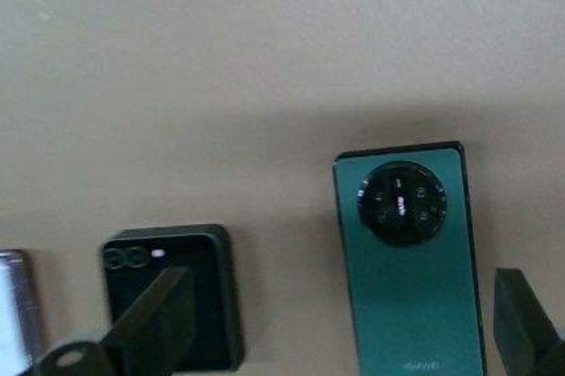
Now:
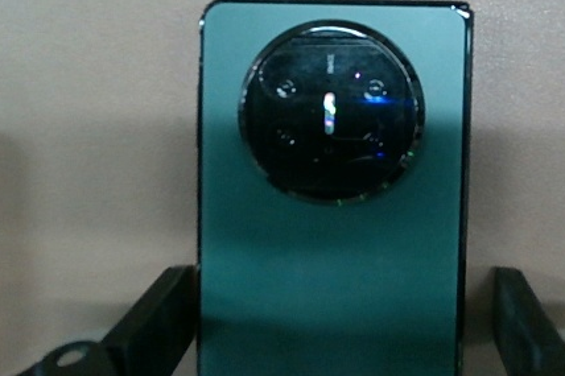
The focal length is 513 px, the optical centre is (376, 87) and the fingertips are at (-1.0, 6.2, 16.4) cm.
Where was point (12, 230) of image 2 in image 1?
[253, 279]
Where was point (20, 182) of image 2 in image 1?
[251, 252]
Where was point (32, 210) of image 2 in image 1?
[260, 266]
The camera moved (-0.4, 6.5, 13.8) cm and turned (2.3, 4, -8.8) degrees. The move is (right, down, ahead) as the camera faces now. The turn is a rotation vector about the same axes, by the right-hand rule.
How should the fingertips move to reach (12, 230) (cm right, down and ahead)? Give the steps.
Match in image 1: (253, 279)
Lens distortion: small
Corrected for the turn = (253, 279) rotated by (-2.3, -4, 8.8) degrees = (181, 282)
Parallax in x = 181 - 12 = 169 px
Pixels from centre = 181 - 376 = -195 px
Depth = (focal length × move right - pixels from centre × move ahead) / parallax = (513 × (-0.4) - (-195) × 13.8) / 169 = (-205.2 - (-2691)) / 169 = 2485.8 / 169 = 14.7 cm
Right of the camera ≈ -10.6 cm
Down from the camera ≈ 4.1 cm
From the fingertips = (right, down, depth) - fingertips = (-10.6, 4.1, 14.7) - (-1.0, 6.2, 16.4) = (-9.6, -2.1, -1.7) cm
Would closing now pinch that exact spot? no
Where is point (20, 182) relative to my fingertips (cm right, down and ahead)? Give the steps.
Match in image 1: (251, 252)
Lens distortion: small
Corrected for the turn = (251, 252) rotated by (-2.3, -4, 8.8) degrees = (184, 254)
Parallax in x = 184 - 20 = 164 px
Pixels from centre = 184 - 376 = -192 px
Depth = (focal length × move right - pixels from centre × move ahead) / parallax = (513 × (-0.4) - (-192) × 13.8) / 164 = (-205.2 - (-2649.6)) / 164 = 2444.4 / 164 = 14.9 cm
Right of the camera ≈ -10.5 cm
Down from the camera ≈ 2.8 cm
From the fingertips = (right, down, depth) - fingertips = (-10.5, 2.8, 14.9) - (-1.0, 6.2, 16.4) = (-9.5, -3.4, -1.5) cm
Would closing now pinch that exact spot? no
